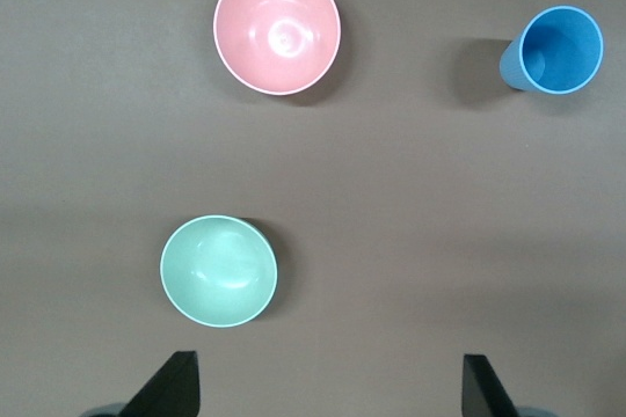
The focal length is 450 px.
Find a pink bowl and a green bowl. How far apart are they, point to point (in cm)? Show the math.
Pink bowl: at (277, 24), depth ≈ 51.7 cm
Green bowl: at (218, 263), depth ≈ 56.9 cm
Difference across the image ≈ 29.6 cm
Depth difference = 56.9 - 51.7 = 5.2 cm
Distance = √(difference across the image² + depth difference²) = √(29.6² + 5.2²) = 30.1 cm
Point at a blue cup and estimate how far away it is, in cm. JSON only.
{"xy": [555, 55], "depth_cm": 51.0}
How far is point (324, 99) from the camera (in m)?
0.54
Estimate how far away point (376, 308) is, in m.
0.58
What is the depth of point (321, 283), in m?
0.58
